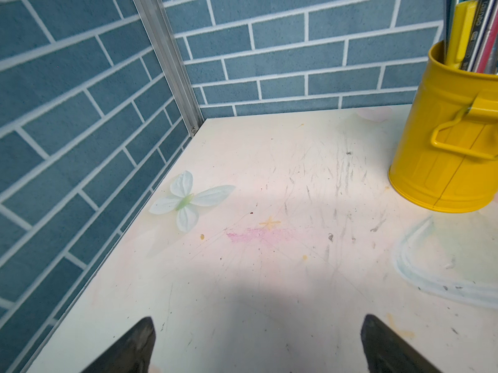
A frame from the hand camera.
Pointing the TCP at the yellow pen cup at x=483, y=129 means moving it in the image up.
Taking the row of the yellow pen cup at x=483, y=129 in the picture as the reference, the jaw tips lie below it.
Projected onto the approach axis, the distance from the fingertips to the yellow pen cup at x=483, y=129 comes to 8.7 cm.
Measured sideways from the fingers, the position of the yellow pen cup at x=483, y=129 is 15.6 cm right.
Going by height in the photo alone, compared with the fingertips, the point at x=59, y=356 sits lower.
